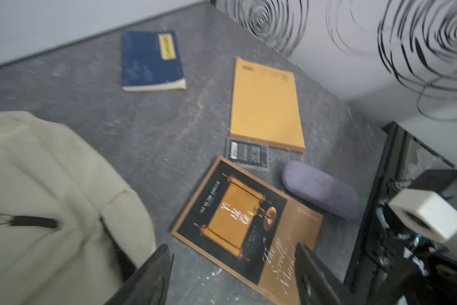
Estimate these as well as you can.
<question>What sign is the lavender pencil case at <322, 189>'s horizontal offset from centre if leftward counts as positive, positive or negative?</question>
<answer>negative</answer>
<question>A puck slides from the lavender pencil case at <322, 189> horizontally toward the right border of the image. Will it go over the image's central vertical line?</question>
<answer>no</answer>
